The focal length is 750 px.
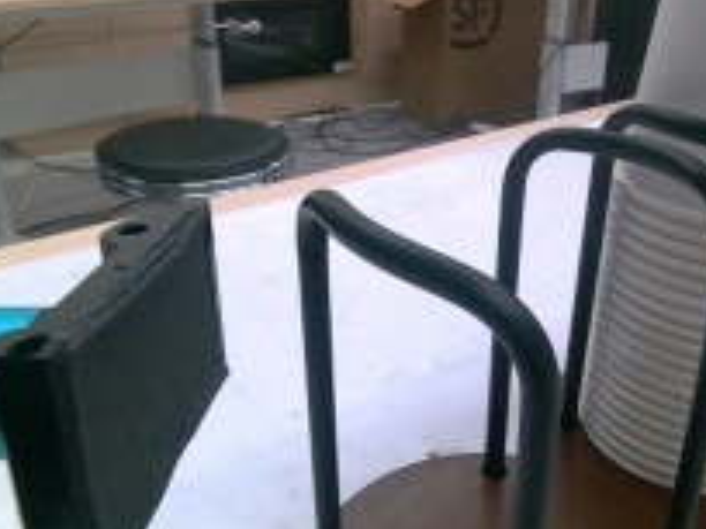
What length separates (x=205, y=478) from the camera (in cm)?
26.6

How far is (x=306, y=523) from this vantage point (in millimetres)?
246

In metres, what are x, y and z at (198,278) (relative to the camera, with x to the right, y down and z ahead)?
(-0.019, 0.002, 0.096)

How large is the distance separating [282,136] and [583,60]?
1.444 m

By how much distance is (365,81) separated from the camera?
299.9 centimetres

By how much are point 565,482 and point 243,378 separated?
14.0 centimetres

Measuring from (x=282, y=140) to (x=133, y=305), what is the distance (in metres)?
1.266

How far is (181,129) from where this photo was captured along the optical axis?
1366 millimetres

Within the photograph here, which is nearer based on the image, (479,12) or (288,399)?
(288,399)

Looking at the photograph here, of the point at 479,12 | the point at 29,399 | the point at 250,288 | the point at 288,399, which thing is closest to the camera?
the point at 29,399

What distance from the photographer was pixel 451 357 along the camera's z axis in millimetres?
327

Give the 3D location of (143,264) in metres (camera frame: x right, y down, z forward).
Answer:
(-0.022, 0.000, 0.085)

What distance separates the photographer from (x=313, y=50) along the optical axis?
2.865 metres

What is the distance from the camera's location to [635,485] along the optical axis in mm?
235

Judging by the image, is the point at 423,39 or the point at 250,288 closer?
the point at 250,288

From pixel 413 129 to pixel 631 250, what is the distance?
2.592 metres

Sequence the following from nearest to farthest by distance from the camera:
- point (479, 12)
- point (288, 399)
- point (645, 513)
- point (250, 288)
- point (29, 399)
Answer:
point (29, 399) < point (645, 513) < point (288, 399) < point (250, 288) < point (479, 12)

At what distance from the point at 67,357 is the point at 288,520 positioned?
194mm

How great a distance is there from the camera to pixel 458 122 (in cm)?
274.2

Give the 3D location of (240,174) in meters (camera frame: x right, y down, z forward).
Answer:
(-0.175, -0.145, 1.222)

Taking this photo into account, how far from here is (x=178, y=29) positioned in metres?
2.310

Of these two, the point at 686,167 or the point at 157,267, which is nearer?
the point at 157,267
